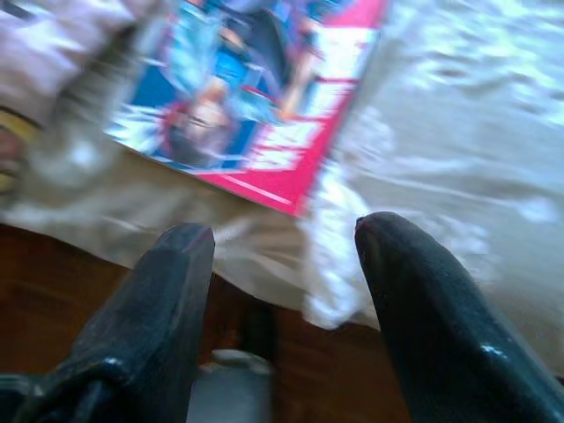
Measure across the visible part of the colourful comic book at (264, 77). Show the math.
Physical span ≈ 14.4 cm
Endpoints: (163, 34), (345, 112)
Span in pixels = sqrt((345 - 163)^2 + (112 - 34)^2) = 198 px
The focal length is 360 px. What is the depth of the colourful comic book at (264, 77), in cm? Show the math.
Depth = focal length * physical span / span in pixels = 360 * 14.4 / 198 = 26.2 cm
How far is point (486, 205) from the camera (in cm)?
26.0
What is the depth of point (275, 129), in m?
0.26
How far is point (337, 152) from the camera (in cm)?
26.3
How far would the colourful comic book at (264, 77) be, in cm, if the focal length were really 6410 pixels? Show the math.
Depth = focal length * physical span / span in pixels = 6410 * 14.4 / 198 = 466.2 cm
